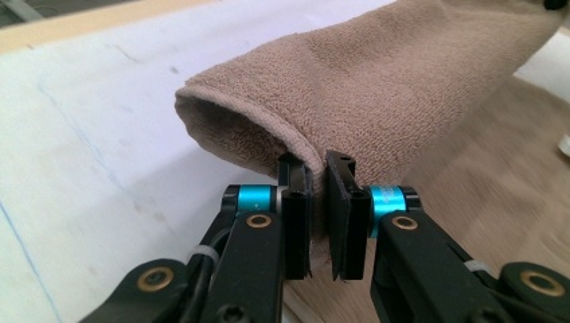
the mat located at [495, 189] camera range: 22 cm
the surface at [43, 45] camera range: 25 cm
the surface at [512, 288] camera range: 5 cm
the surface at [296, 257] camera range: 8 cm
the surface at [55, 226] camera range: 16 cm
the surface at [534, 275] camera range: 6 cm
